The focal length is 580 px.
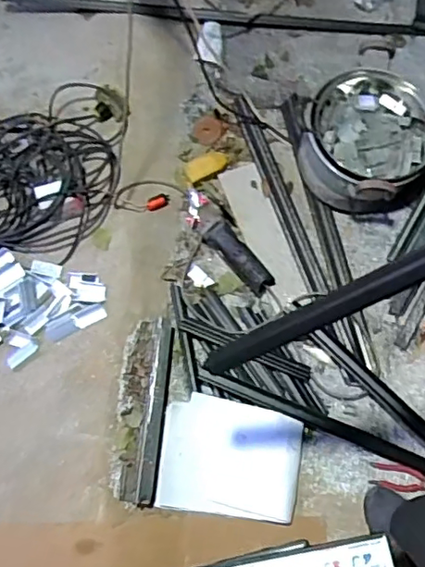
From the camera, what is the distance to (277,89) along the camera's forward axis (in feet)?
4.976

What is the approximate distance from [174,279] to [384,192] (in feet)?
1.622

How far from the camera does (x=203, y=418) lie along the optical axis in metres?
1.216

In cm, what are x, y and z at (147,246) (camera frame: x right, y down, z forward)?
(-14.9, -8.4, 135.5)

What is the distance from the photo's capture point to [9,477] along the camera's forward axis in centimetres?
116.1

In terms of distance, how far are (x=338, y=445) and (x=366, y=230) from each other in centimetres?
51.5

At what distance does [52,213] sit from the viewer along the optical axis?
4.329 feet

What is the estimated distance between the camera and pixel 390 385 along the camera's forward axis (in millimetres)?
1244

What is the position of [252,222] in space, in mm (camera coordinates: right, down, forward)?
(94, -142, 1376)

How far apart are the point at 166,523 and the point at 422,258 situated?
79.8 cm

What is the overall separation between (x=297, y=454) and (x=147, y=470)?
1.023 ft

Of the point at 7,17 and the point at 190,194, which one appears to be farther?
the point at 7,17

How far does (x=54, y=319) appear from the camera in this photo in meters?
1.262

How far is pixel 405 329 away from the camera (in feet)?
4.253

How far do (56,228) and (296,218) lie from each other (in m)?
0.555

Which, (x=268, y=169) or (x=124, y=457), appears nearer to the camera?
(x=124, y=457)

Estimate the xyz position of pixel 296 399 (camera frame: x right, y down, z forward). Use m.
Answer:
(0.182, 0.250, 1.234)

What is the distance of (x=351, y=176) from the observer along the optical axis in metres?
1.233

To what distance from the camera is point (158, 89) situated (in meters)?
1.498

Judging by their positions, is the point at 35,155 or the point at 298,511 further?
the point at 35,155

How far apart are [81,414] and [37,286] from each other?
11.92 inches

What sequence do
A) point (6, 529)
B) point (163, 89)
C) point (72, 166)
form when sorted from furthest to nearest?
point (163, 89), point (72, 166), point (6, 529)

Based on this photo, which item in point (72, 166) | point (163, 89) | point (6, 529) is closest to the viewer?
point (6, 529)
